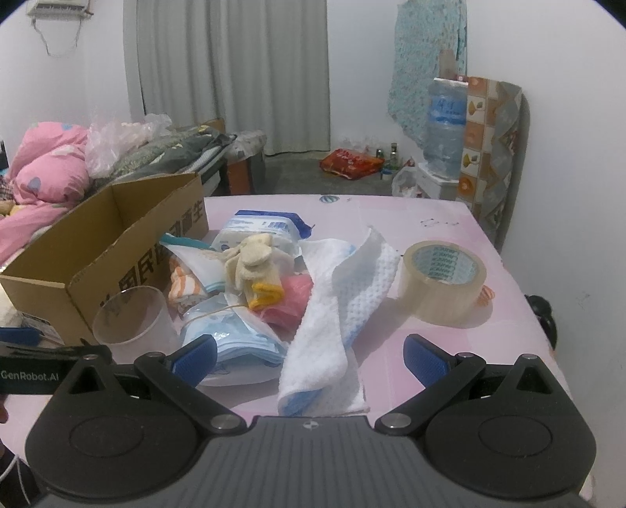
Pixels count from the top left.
> If I'm looking through this camera, how far away is pixel <249, 400>?
Depth: 23.4 cm.
> Pixel <252, 247> is how far from pixel <285, 152>?
~274.4 cm
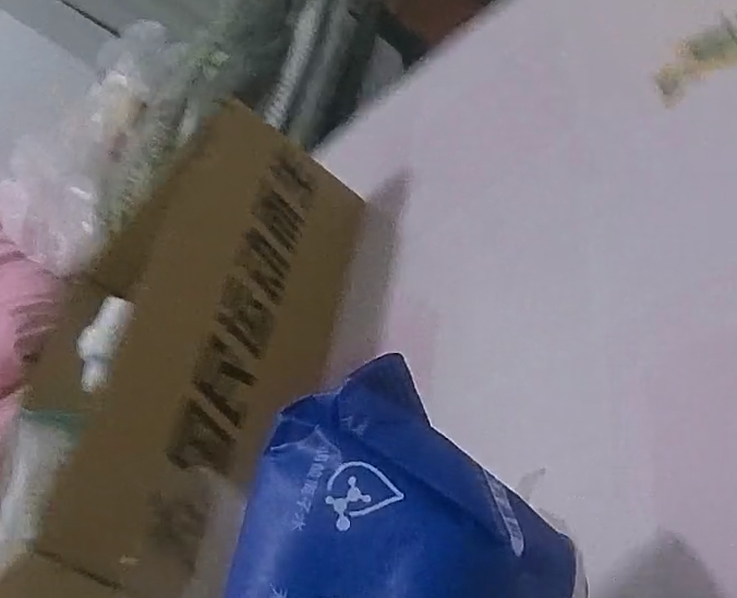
> If I'm looking through this camera, how far away is pixel <710, 193>?
Depth: 26.5 cm.
> Pixel <400, 167> is how far from pixel <641, 95>?
~19.9 cm
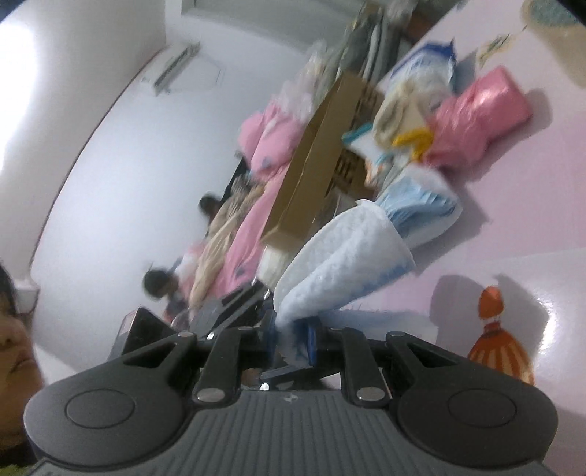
> If I'm looking through this camera, how far away is pixel <159, 234>?
Depth: 236.1 cm.
> Pixel <163, 312> is how far from pixel <159, 234>?
~72.8 cm
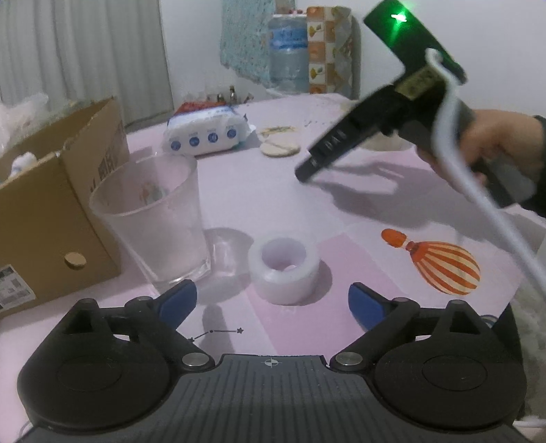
> If I'm looking through this camera, how far away is pixel <192, 50>?
Depth: 205.6 cm.
> Pixel <407, 278> is how far from pixel <330, 203>?
~10.4 cm
